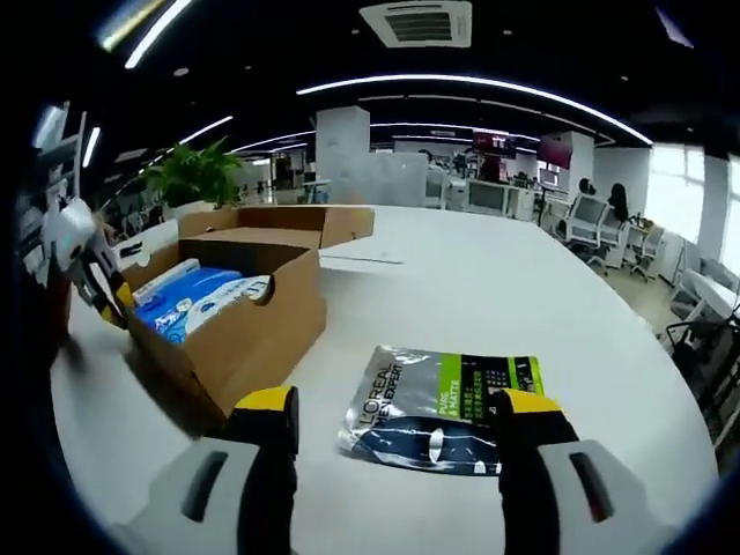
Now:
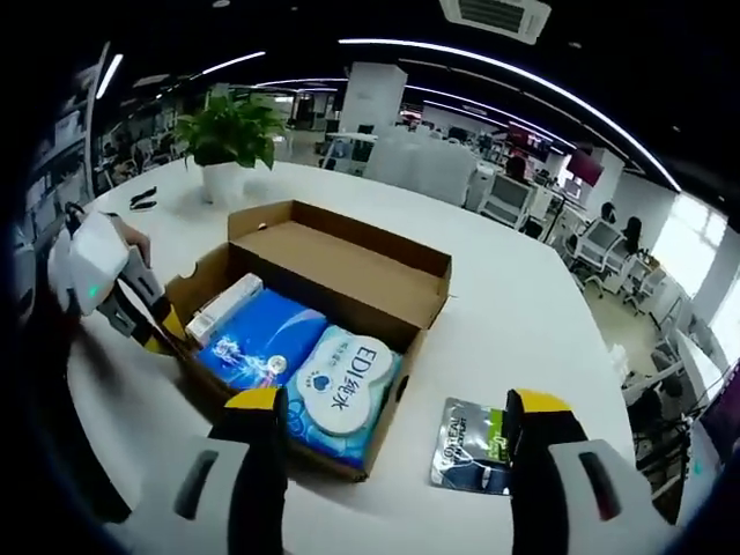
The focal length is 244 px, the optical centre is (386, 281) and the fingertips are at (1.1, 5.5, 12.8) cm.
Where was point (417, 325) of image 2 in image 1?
[307, 246]
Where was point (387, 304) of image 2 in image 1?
[287, 243]
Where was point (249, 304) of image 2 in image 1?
[184, 276]
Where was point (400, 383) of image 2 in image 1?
[267, 285]
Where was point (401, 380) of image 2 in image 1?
[270, 286]
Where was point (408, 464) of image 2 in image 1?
[321, 430]
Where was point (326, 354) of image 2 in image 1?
[223, 289]
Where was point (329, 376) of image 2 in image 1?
[216, 302]
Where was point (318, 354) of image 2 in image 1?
[217, 290]
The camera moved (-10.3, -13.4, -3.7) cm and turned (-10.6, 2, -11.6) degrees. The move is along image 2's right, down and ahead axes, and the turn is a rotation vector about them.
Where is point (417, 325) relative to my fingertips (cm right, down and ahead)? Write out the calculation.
Match in image 1: (307, 246)
Lens distortion: small
With the camera's turn undone = (307, 246) rotated by (10.6, -2, 11.6) degrees = (307, 180)
Shift in y = 180 − 325 = -145 px
Pixels from centre = 180 − 281 = -101 px
Depth = (focal length × move down − pixels from centre × move ahead) / shift = (244 × (-13.4) − (-101) × (-3.7)) / (-145) = (-3269.6 − 373.7) / (-145) = -3643.3 / (-145) = 25.1 cm
Right of the camera = (x − centre x) × depth / focal length = (417 − 386) × 25.1 / 244 = 3.2 cm
Down from the camera = (y − centre y) × depth / focal length = (325 − 281) × 25.1 / 244 = 4.5 cm
Offset = (right, down, depth) − fingertips = (3.2, 4.5, 25.1) − (1.1, 5.5, 12.8) = (2.1, -1.0, 12.3) cm
Would the fingertips close on that exact spot? no
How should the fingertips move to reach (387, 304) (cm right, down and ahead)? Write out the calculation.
Match in image 1: (287, 243)
Lens distortion: small
With the camera's turn undone = (287, 243) rotated by (10.6, -2, 11.6) degrees = (286, 172)
Shift in y = 172 − 304 = -132 px
Pixels from centre = 172 − 281 = -109 px
Depth = (focal length × move down − pixels from centre × move ahead) / shift = (244 × (-13.4) − (-109) × (-3.7)) / (-132) = (-3269.6 − 403.3) / (-132) = -3672.9 / (-132) = 27.8 cm
Right of the camera = (x − centre x) × depth / focal length = (387 − 386) × 27.8 / 244 = 0.1 cm
Down from the camera = (y − centre y) × depth / focal length = (304 − 281) × 27.8 / 244 = 2.6 cm
Offset = (right, down, depth) − fingertips = (0.1, 2.6, 27.8) − (1.1, 5.5, 12.8) = (-1.0, -2.9, 15.0) cm
Would the fingertips close on that exact spot? no
